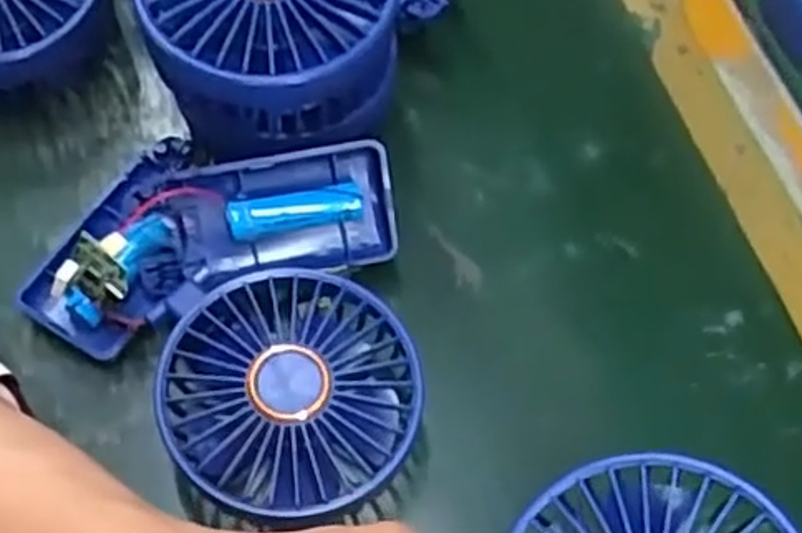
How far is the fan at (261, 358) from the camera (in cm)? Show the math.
Endpoints: (27, 317), (400, 320)
Real span ≈ 13.3 cm
Span in pixels = √((400 - 27)² + (320 - 317)²) = 373 px
Focal length ≈ 970 px
Distance = focal length · real span / span in pixels = 970 · 13.3 / 373 = 34.6 cm
